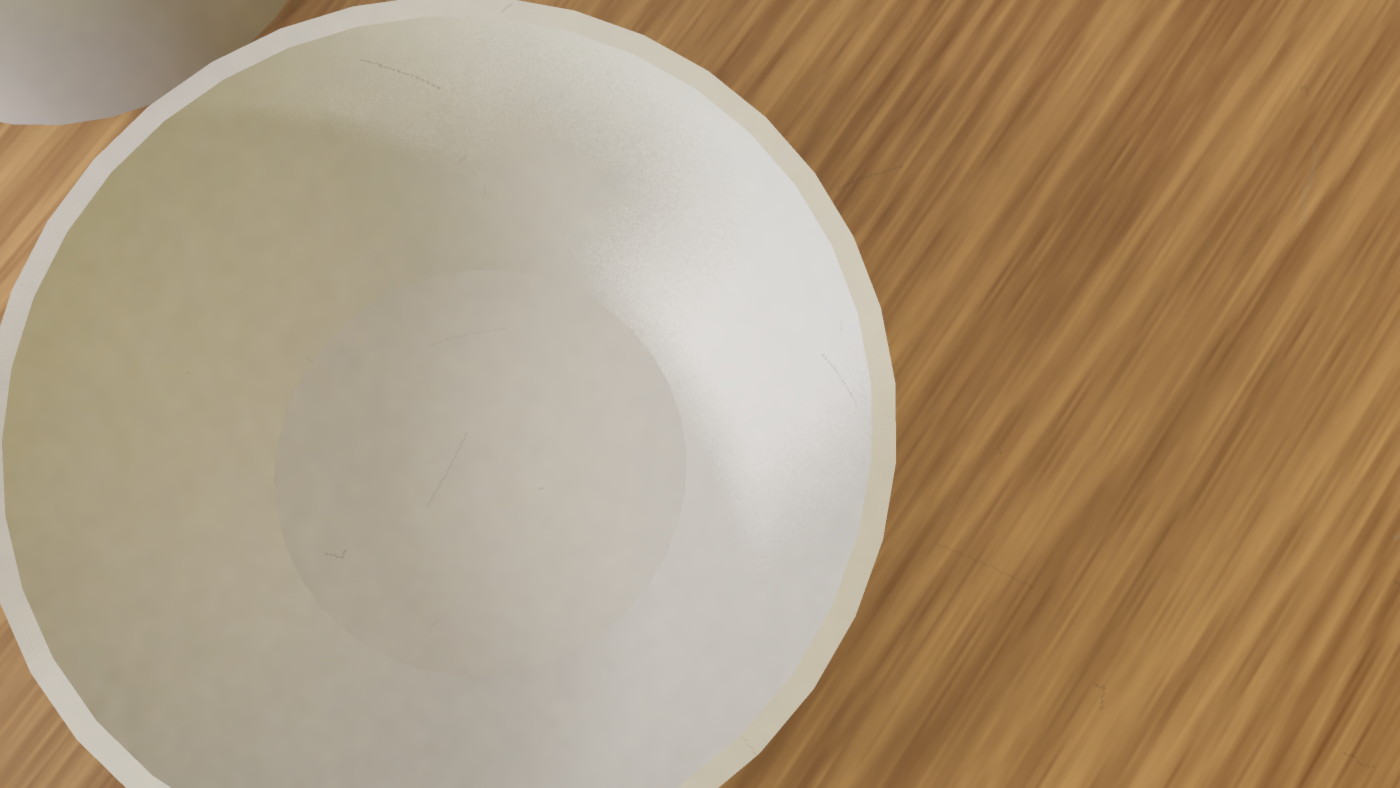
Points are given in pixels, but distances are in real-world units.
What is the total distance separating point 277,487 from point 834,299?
0.087m

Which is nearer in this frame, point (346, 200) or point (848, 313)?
point (848, 313)

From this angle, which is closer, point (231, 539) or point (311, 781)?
point (311, 781)

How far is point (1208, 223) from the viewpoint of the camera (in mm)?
230

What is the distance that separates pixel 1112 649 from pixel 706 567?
61 mm

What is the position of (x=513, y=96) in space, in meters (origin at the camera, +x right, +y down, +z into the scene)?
(-0.026, -0.042, 0.207)

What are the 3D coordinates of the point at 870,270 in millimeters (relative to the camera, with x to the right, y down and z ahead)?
(26, -19, 228)

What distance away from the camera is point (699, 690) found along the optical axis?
0.194m

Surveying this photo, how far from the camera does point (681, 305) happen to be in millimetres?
216

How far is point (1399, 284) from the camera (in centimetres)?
22.7

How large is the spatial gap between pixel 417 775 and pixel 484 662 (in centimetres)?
2.1

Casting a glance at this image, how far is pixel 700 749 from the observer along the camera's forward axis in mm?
181

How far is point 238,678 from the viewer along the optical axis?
19.8 cm

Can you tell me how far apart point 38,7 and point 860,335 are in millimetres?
120

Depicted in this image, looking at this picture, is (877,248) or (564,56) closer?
(564,56)

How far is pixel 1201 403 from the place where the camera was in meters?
0.223

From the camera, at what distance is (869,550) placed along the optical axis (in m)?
0.177
